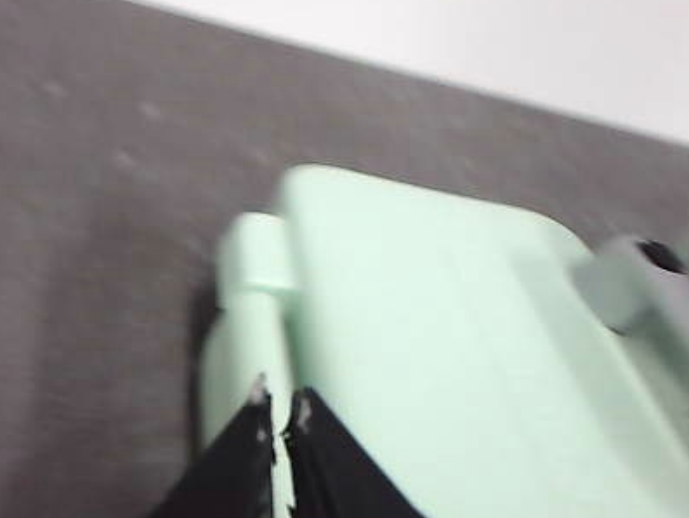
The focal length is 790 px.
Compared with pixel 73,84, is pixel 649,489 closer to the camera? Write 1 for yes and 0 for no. 1
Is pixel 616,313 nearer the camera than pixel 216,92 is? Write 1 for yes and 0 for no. 1
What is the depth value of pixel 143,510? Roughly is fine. ~298 millimeters
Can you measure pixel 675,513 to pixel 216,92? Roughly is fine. ~430 millimeters
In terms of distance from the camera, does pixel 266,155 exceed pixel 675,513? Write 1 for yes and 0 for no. 1
